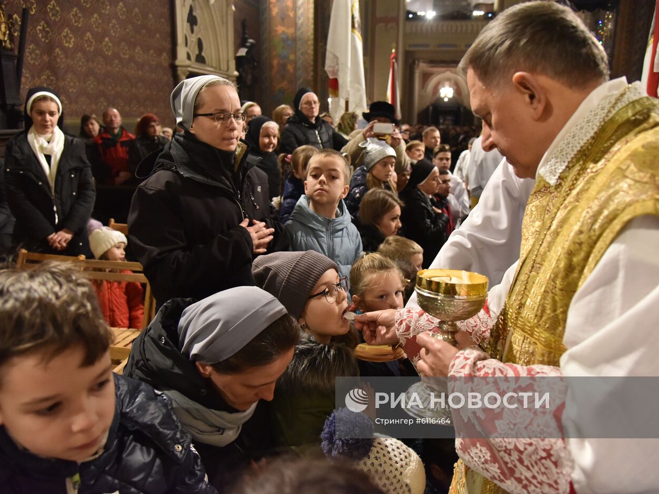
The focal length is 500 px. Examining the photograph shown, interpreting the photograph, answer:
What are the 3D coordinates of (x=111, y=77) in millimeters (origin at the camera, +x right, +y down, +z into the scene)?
(-3289, -2559, 7544)

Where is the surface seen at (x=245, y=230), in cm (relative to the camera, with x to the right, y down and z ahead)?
(-35, -7, 211)

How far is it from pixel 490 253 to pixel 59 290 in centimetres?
144

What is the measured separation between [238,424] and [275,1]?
11.8 meters

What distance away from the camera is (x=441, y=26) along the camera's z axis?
24.2 metres

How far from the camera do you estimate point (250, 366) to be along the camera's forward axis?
53.9 inches

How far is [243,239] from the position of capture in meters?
2.07

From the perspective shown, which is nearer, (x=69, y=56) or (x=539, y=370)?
(x=539, y=370)

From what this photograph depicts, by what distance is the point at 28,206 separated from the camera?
3.78 metres

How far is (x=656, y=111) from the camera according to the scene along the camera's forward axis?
0.93 m

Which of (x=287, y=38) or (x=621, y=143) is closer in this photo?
(x=621, y=143)

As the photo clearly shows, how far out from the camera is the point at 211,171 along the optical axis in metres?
2.12

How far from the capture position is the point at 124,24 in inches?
303

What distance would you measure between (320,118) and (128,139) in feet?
8.09

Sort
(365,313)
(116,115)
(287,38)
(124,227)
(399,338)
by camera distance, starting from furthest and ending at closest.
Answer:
(287,38), (116,115), (124,227), (365,313), (399,338)

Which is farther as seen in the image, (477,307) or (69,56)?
(69,56)

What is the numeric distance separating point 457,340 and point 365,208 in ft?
7.08

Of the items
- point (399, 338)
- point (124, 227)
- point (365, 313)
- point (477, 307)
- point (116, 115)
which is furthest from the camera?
point (116, 115)

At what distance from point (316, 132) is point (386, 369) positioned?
3.76 meters

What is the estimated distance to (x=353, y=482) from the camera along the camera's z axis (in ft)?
2.31

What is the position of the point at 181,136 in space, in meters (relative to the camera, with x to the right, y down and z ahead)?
(-0.63, -0.48, 2.14)

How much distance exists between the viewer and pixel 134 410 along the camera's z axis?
1.19m

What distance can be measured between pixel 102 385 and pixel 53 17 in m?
6.84
